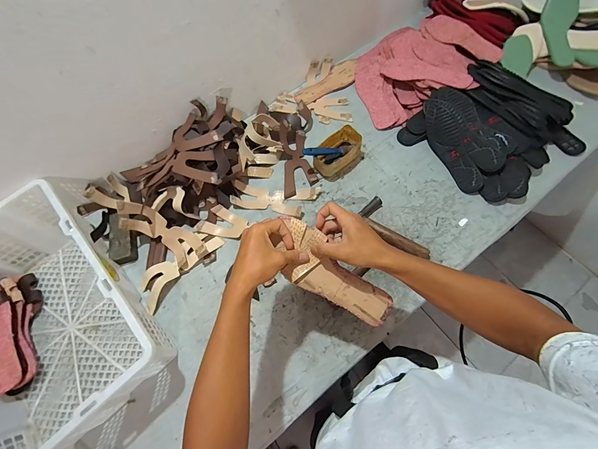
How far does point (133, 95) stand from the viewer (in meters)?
0.633

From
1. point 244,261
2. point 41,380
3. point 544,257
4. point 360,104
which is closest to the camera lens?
point 244,261

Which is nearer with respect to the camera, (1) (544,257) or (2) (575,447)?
(2) (575,447)

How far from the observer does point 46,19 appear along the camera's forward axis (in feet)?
1.522

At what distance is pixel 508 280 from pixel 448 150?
36.01 inches

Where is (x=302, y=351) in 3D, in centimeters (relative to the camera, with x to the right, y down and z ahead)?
(0.7, 25.7, 61.5)

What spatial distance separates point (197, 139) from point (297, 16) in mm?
392

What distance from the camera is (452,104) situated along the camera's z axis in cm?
72.3

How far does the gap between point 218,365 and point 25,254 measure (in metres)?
0.662

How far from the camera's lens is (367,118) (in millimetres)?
825

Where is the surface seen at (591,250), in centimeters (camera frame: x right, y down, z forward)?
(121.5, 10.8, 118.6)

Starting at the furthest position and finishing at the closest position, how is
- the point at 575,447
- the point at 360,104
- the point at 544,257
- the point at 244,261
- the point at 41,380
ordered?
the point at 544,257, the point at 360,104, the point at 41,380, the point at 244,261, the point at 575,447

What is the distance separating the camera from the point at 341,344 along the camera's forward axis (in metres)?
0.606

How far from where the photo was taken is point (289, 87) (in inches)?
34.32

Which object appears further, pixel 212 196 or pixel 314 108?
pixel 314 108

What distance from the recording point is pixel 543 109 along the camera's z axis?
2.271ft

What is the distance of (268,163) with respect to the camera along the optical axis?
2.577 feet

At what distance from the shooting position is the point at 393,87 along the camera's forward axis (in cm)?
83.3

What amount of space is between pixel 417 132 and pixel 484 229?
0.962ft

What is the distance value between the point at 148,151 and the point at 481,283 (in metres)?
0.762

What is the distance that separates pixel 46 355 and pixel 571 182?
1.639 metres

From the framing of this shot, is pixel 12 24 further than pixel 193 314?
No

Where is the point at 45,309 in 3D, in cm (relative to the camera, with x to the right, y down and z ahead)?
(-56.4, 18.8, 69.3)
